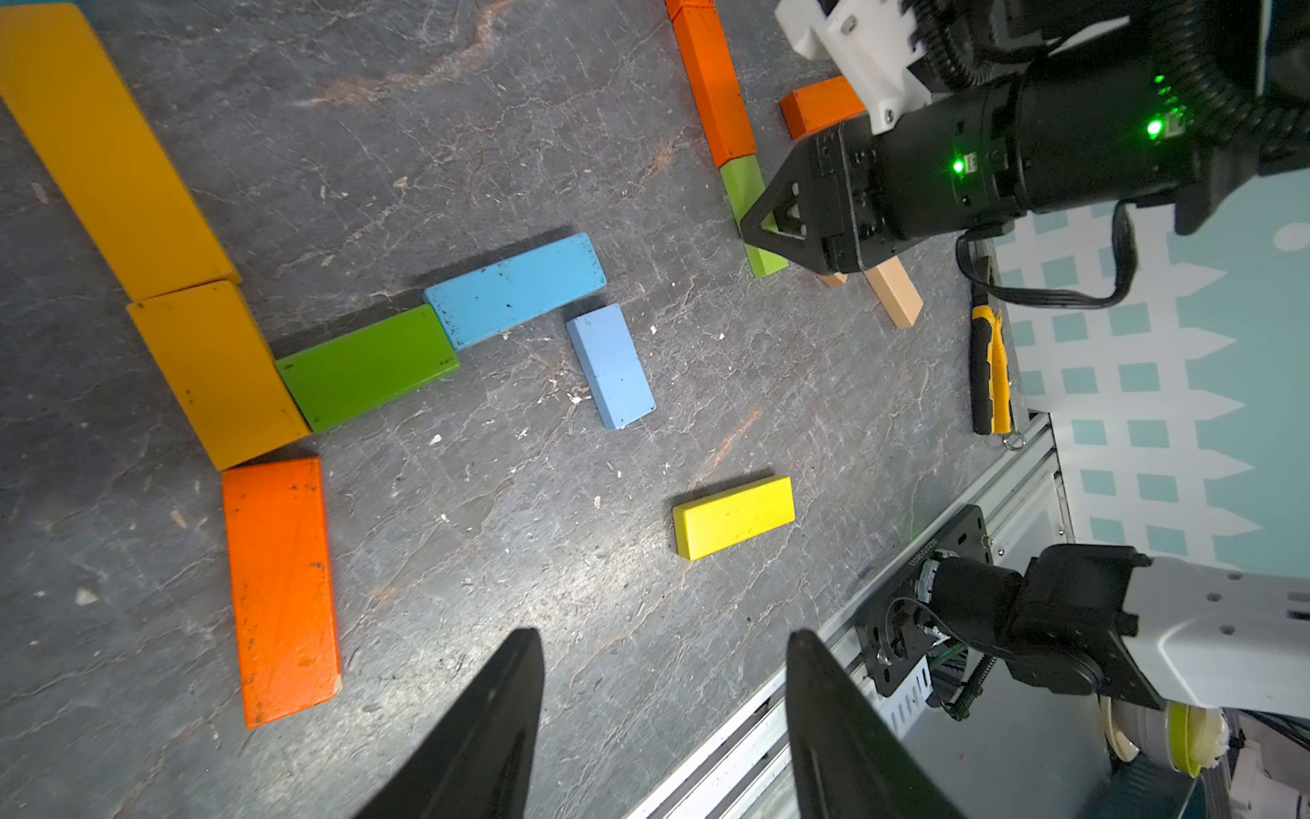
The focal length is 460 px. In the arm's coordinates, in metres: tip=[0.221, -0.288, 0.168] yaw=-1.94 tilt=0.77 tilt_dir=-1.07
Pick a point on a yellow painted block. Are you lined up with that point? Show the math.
Yellow painted block: at (152, 203)
Where the gripper would land if lowered vertically: (495, 532)
Error right in the picture ≈ -0.122 m
Error up in the picture ≈ 0.119 m
Picture right, in the arm's axes = (cos(yaw), sin(yaw)) = (cos(-1.94), sin(-1.94)) = (-0.361, -0.933)
Picture up, in the arm's axes = (-sin(yaw), cos(yaw)) = (0.933, -0.361)
Move = error right * picture right + error up * picture up = -0.122 * (-0.361, -0.933) + 0.119 * (0.933, -0.361) = (0.155, 0.071) m
Target = tip + move = (0.221, -0.288) + (0.155, 0.071) = (0.376, -0.217) m
Distance to move = sqrt(0.155^2 + 0.071^2) = 0.170 m
Lined up (within 0.02 m)? 0.170 >= 0.02, so no
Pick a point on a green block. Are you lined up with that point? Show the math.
Green block: at (384, 360)
Where the gripper would land if lowered vertically: (495, 532)
Error right in the picture ≈ -0.051 m
Error up in the picture ≈ 0.074 m
Picture right, in the arm's axes = (cos(yaw), sin(yaw)) = (cos(-1.94), sin(-1.94)) = (-0.361, -0.933)
Picture up, in the arm's axes = (-sin(yaw), cos(yaw)) = (0.933, -0.361)
Move = error right * picture right + error up * picture up = -0.051 * (-0.361, -0.933) + 0.074 * (0.933, -0.361) = (0.087, 0.021) m
Target = tip + move = (0.221, -0.288) + (0.087, 0.021) = (0.308, -0.267) m
Distance to move = sqrt(0.087^2 + 0.021^2) = 0.089 m
Lined up (within 0.02 m)? 0.089 >= 0.02, so no
